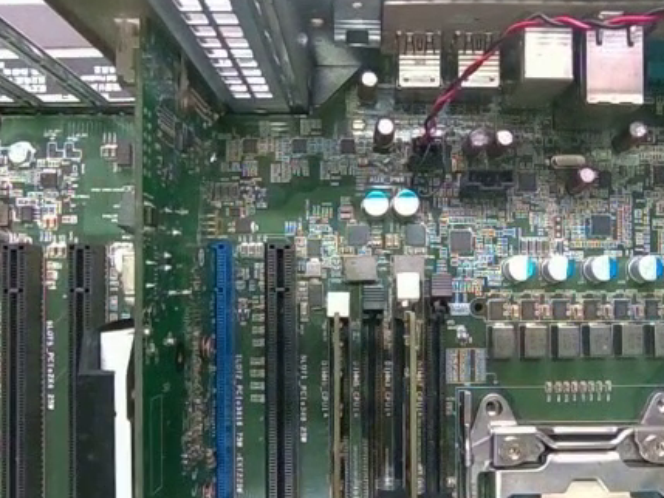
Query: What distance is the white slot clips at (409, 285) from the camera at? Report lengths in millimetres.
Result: It's roughly 178 mm from the lens.
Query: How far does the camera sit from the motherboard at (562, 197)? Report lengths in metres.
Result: 0.197 m.
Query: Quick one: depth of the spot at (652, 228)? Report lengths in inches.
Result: It's 7.7 in away.
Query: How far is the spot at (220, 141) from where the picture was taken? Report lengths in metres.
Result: Around 0.204 m.
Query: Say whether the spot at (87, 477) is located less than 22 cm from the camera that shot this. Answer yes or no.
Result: yes
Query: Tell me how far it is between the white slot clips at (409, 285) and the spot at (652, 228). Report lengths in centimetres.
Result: I'd say 8.6 cm.
